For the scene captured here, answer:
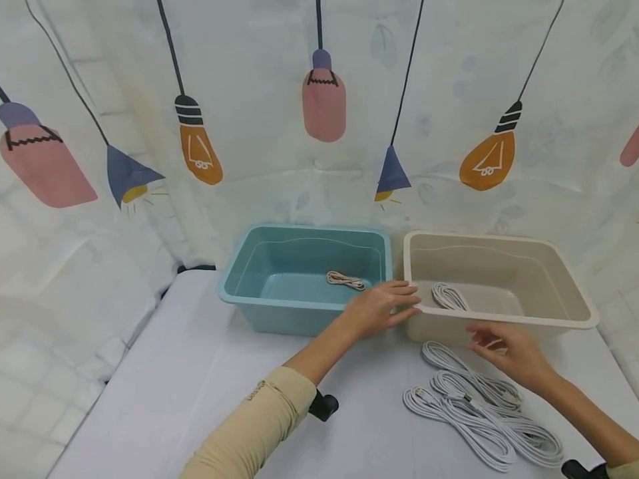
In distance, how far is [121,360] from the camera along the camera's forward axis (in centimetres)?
65.3

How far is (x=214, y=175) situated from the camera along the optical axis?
0.588m

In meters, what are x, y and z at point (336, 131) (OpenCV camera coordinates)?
(0.031, -0.213, 0.550)

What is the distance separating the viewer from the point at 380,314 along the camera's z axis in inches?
18.61

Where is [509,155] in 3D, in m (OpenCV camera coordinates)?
(0.336, -0.165, 0.527)

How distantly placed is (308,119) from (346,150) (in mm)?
92

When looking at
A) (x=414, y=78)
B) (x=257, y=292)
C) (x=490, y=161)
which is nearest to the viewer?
(x=414, y=78)

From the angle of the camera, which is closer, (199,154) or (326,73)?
(326,73)

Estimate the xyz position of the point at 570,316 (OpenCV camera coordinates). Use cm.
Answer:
(47.0, 16.0, 55.0)

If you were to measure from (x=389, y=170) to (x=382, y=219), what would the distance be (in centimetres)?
14.6

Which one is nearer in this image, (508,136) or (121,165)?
(508,136)

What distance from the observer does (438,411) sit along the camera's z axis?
536mm

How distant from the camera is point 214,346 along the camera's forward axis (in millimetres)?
678

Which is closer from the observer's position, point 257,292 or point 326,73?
point 326,73

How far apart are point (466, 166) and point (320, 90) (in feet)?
0.961

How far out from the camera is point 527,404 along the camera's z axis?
53.7cm

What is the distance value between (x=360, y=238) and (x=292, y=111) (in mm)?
320

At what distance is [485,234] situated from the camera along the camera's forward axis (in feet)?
2.221

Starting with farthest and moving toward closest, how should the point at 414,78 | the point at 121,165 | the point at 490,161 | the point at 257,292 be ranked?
the point at 257,292, the point at 121,165, the point at 490,161, the point at 414,78

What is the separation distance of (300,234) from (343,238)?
9.8 centimetres

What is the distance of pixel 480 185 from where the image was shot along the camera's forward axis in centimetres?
55.9

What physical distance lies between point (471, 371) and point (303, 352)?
0.362 meters

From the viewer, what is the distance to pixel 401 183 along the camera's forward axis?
22.93 inches
